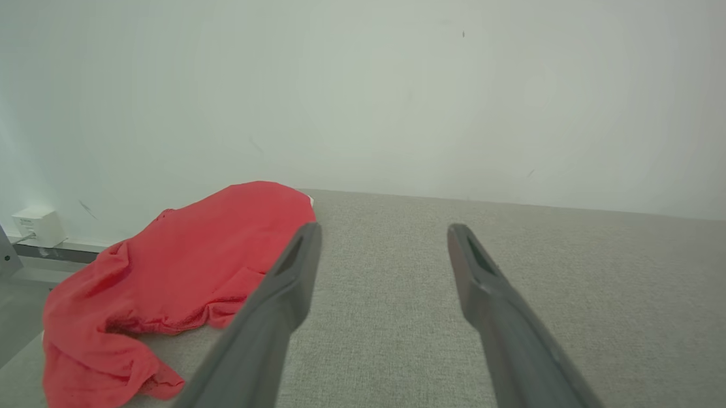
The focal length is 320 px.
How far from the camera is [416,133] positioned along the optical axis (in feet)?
2.100

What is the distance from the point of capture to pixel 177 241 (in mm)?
344

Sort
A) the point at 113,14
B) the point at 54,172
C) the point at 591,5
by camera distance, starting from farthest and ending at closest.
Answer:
the point at 54,172, the point at 113,14, the point at 591,5

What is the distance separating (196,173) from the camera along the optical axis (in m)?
0.726

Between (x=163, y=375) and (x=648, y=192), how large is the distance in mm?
867

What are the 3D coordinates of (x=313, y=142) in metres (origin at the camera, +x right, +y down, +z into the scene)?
(-0.104, -0.128, 0.670)

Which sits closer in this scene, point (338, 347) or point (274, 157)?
point (338, 347)

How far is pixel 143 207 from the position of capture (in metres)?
0.776

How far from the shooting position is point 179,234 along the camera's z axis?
35.3 centimetres

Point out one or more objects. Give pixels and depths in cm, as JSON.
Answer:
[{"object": "small white box", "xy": [36, 226], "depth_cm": 77.4}]

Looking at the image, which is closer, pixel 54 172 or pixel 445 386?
pixel 445 386

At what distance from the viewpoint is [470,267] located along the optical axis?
0.276 feet

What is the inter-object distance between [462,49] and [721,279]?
496mm

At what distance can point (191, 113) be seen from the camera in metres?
0.673

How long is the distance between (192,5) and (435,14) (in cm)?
44.2

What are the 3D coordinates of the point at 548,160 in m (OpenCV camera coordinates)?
(0.379, -0.088, 0.633)

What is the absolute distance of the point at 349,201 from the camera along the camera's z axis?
469 mm

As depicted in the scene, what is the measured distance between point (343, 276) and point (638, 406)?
9.77 inches
